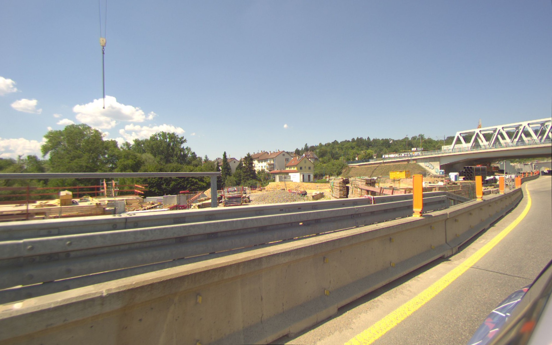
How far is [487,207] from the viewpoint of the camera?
855 cm

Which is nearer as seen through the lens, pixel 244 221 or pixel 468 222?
pixel 468 222

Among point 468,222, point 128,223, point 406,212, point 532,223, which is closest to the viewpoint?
point 406,212

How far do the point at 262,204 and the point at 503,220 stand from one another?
1845cm

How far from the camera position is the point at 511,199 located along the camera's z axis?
13.0m

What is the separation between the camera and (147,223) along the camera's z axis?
17.9 meters

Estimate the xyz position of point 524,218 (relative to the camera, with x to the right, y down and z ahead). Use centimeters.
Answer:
(868, 165, 983)

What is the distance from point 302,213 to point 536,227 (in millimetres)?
17169

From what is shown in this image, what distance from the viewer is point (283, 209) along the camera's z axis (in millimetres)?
25065

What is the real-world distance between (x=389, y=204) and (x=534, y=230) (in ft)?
18.4

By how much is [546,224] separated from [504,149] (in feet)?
287

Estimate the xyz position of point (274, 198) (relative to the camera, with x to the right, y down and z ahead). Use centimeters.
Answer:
(21, 273, 2766)

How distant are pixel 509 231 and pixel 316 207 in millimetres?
16774

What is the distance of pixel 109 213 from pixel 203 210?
8756 mm

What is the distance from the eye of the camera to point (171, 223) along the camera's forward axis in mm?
22815

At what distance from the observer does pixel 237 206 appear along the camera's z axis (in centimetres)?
2519

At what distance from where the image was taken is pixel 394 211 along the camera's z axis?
5.37 meters

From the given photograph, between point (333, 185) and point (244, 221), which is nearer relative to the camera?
point (244, 221)

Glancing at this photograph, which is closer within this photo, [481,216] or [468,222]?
[468,222]

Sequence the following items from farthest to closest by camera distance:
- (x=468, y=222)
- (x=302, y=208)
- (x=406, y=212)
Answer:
1. (x=302, y=208)
2. (x=468, y=222)
3. (x=406, y=212)

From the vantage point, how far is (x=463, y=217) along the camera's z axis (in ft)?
21.0

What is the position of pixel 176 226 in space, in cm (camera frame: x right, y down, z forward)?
(-758, 431, 2252)

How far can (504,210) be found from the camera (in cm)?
1079
